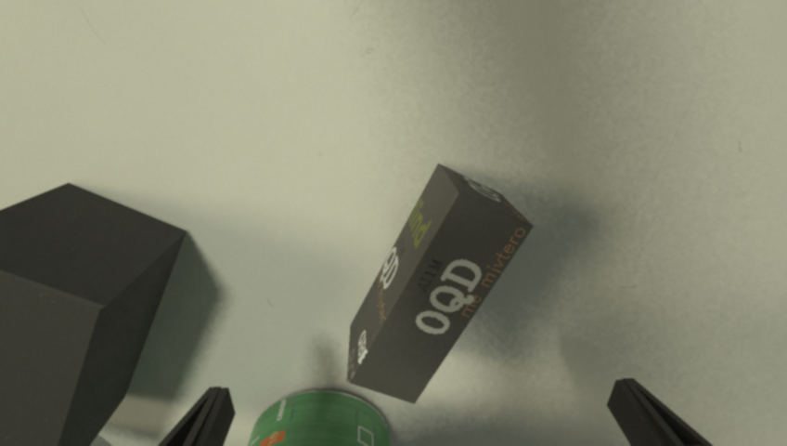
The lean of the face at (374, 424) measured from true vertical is 0°.
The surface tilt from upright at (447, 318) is 90°.
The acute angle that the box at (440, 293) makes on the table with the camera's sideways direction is 64°.
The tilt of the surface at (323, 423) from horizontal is 90°.
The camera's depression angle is 67°.
